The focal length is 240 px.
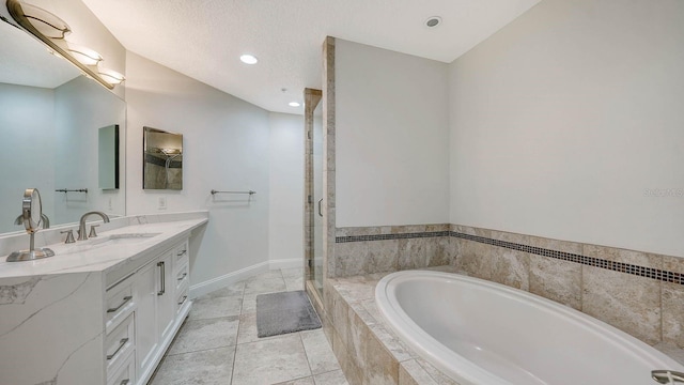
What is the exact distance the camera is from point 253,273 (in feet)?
10.4

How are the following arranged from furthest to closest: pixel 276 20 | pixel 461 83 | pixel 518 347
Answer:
pixel 461 83 → pixel 276 20 → pixel 518 347

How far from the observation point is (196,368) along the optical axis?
5.01ft

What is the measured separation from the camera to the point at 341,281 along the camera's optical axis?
1749 mm

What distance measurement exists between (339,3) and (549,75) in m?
1.33

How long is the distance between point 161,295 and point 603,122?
2.71 m

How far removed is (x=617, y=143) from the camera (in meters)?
1.15

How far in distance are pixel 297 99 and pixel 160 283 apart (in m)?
2.31

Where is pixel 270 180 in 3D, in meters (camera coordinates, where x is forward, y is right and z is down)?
(3.37, -1.00, -0.17)

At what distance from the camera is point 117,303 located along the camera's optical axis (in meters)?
1.09

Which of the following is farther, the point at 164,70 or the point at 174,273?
the point at 164,70

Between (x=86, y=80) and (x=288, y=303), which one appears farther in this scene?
(x=288, y=303)

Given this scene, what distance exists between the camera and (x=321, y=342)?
1811 mm

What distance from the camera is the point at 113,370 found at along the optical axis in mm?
1044

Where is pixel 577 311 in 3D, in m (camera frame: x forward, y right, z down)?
(1.22, 1.20, 0.61)

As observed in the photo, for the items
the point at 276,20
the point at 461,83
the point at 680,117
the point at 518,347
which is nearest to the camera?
the point at 680,117

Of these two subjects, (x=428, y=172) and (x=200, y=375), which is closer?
(x=200, y=375)

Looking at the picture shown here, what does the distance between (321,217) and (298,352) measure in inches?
41.5

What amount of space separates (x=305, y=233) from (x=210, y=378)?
151cm

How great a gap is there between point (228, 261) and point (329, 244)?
1694 mm

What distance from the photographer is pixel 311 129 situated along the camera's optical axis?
266 centimetres

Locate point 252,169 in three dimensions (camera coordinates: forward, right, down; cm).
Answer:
(312, -116, -30)

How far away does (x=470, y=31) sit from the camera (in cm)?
172
